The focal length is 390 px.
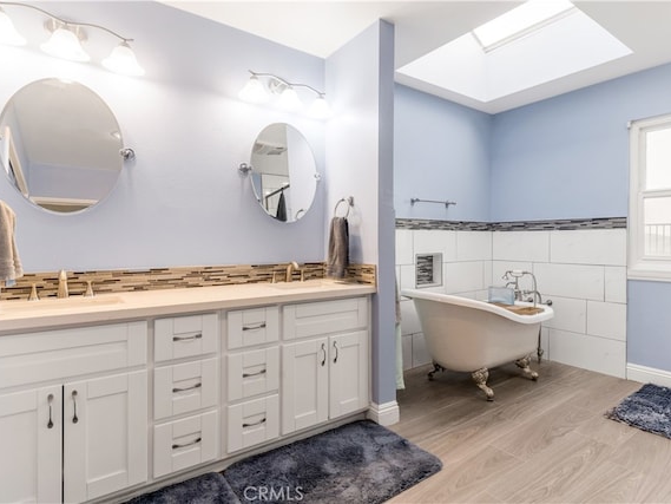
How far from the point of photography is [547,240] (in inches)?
143

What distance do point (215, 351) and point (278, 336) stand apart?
34cm

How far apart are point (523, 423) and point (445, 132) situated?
2.53 meters

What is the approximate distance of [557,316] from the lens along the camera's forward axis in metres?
3.56

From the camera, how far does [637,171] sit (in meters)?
3.09

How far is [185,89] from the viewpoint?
7.68 feet

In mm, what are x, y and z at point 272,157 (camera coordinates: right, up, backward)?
(-424, 645, -2655)

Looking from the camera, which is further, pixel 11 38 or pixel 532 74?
pixel 532 74

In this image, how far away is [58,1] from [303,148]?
1.51 metres

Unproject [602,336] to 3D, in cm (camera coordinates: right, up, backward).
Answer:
(228, -73, -326)

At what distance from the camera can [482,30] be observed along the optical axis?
3508 millimetres

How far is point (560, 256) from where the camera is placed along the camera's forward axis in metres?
3.52

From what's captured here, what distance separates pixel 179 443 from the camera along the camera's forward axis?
1805 mm

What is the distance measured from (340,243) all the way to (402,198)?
42.3 inches

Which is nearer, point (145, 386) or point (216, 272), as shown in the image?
point (145, 386)

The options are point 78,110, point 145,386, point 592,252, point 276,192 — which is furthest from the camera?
point 592,252

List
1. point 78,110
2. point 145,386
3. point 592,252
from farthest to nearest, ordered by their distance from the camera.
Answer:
point 592,252
point 78,110
point 145,386

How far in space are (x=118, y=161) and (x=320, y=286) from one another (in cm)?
133

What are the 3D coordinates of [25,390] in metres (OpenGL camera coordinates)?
(-1.17, -0.52, -1.49)

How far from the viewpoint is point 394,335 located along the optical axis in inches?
98.6

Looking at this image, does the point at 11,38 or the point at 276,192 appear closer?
the point at 11,38

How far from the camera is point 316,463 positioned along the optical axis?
198 cm

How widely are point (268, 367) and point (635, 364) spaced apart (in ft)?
9.78
